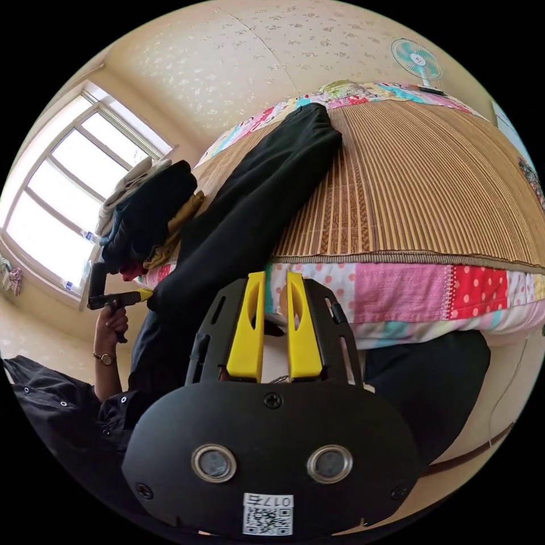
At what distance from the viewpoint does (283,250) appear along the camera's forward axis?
227 mm

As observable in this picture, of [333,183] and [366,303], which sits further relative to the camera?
[333,183]

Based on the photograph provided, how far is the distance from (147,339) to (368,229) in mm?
522

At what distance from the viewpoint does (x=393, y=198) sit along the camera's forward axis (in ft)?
0.547

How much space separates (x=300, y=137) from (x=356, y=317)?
504mm

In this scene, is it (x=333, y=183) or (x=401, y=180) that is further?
(x=333, y=183)

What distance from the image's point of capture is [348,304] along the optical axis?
168 mm

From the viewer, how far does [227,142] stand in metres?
0.896

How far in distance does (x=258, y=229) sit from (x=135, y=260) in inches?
21.58

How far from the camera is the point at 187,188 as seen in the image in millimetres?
455

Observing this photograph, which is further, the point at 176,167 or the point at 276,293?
the point at 176,167

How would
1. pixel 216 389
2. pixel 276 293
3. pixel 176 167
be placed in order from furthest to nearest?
1. pixel 176 167
2. pixel 276 293
3. pixel 216 389

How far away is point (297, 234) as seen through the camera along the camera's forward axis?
8.95 inches

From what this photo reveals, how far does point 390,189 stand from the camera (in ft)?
0.573

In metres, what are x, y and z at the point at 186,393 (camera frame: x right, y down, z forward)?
(-0.031, 0.042, 0.043)

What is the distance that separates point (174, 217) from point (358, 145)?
55.5cm

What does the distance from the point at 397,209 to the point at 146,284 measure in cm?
79.7

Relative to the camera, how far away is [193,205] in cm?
47.1

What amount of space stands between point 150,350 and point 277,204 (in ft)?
1.458

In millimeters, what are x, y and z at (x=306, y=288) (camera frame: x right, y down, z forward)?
(22, 7, 101)

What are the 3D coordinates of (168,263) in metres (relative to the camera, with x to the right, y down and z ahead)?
(-0.315, -0.043, 0.419)

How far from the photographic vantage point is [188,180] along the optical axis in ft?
1.483

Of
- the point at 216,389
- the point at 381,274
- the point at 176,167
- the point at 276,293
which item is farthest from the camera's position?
the point at 176,167
